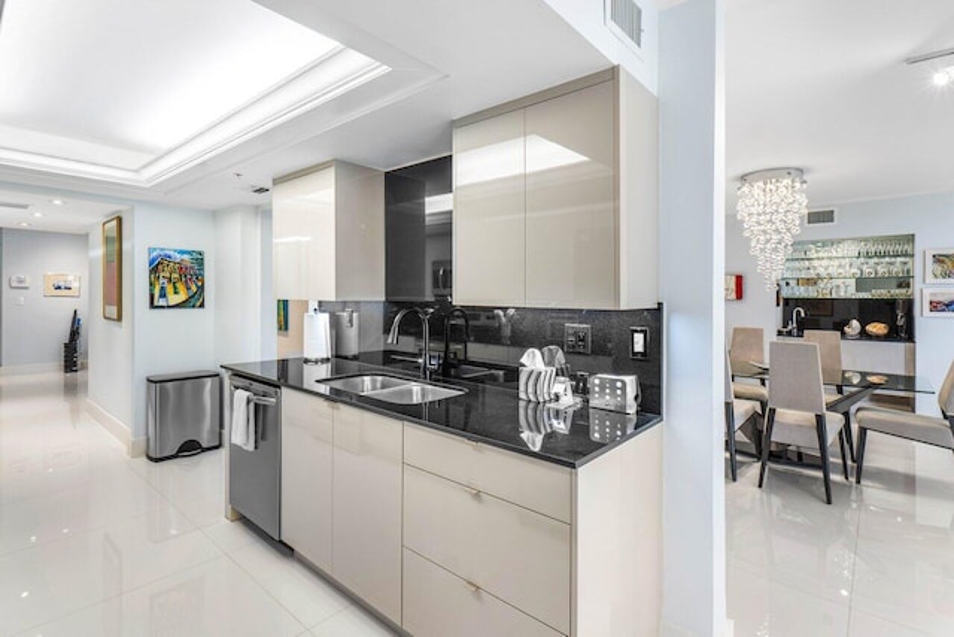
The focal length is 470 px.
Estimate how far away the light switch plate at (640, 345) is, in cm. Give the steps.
Edges: (639, 326), (640, 359)
Actual span ≈ 13.4 cm
Span in pixels = √((640 - 639)² + (359 - 326)²) = 33 px
Distance from the camera = focal length · actual span / span in pixels = 470 · 13.4 / 33 = 190.8 cm
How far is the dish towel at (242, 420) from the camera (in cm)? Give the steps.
Edges: (242, 389), (242, 448)
Actual span ≈ 34.1 cm
Span in pixels = 448 - 389 = 59 px
Distance from the camera = focal length · actual span / span in pixels = 470 · 34.1 / 59 = 271.6 cm
